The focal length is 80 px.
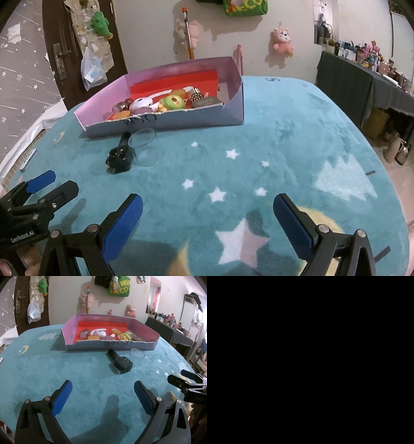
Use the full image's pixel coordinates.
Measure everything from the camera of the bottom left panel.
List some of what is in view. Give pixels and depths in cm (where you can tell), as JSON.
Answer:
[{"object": "white round gadget", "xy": [99, 333], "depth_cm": 26.8}, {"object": "metal tin", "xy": [84, 333], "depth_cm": 26.1}, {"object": "clear plastic cup", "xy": [137, 352]}, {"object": "green-yellow toy", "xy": [125, 336], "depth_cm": 25.1}, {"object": "black bottle", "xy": [119, 363], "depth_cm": 17.0}, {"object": "teal rug", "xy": [50, 369], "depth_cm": 15.6}]

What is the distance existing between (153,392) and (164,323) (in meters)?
1.69

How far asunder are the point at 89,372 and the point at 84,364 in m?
0.03

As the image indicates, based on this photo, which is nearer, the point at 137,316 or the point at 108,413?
the point at 108,413

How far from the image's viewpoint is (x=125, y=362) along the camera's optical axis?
0.17 meters

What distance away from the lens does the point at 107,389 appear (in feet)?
0.46

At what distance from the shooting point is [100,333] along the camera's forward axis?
26.8 cm

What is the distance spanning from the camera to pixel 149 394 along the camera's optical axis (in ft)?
0.24

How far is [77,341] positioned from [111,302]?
4.112 ft

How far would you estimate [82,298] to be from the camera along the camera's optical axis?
91.9 cm

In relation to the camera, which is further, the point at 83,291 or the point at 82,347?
the point at 83,291

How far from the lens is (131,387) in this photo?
0.15m

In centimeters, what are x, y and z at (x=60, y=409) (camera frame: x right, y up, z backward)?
(-4.6, -5.3, -6.7)

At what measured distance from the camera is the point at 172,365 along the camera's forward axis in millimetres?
214

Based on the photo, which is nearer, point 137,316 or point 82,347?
point 82,347

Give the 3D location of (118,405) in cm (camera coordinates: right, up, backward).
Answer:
(2.5, -7.5, -11.9)

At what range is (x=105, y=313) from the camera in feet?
3.88

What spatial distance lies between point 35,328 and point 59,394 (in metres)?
0.55
